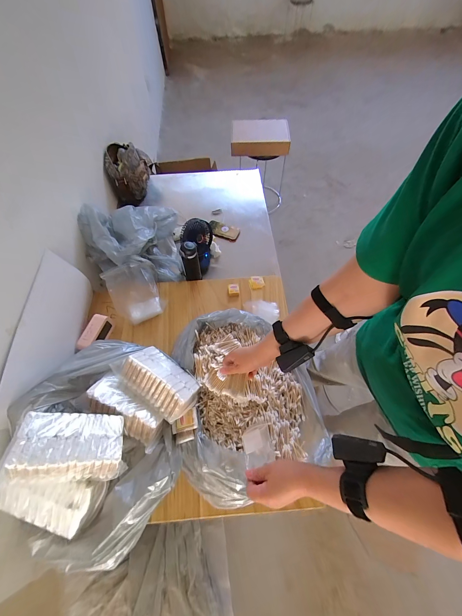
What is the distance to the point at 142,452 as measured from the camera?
2.032ft

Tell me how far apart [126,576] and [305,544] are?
735 mm

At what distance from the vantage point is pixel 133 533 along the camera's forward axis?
55.9 cm

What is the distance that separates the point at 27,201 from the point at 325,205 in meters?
1.992

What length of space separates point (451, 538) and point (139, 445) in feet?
1.987

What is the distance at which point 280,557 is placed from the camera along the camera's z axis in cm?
104.2

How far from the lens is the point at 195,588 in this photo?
868 millimetres

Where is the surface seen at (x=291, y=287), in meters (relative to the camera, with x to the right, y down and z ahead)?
(0.414, -0.144, 1.678)

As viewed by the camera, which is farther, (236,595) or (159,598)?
(236,595)

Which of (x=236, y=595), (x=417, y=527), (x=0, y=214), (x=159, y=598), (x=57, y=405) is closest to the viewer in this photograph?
(x=417, y=527)

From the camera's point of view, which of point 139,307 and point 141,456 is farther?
point 139,307

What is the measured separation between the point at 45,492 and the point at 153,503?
0.229m

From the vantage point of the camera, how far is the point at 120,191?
4.224 ft

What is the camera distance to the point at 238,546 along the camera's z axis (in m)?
1.049

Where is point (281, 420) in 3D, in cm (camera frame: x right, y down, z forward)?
(14.4, 32.0, 69.6)

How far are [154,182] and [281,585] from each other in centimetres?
201.1

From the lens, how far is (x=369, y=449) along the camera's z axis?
0.361 m

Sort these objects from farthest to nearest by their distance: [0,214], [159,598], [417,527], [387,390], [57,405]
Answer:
[0,214] > [159,598] > [57,405] > [387,390] > [417,527]

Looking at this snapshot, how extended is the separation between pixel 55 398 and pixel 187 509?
46.3 cm

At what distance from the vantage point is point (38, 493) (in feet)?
1.718

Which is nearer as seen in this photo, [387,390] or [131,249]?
[387,390]

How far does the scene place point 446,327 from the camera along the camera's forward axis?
0.247m

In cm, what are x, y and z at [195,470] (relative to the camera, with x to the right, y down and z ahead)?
(-9.3, 42.5, 64.0)
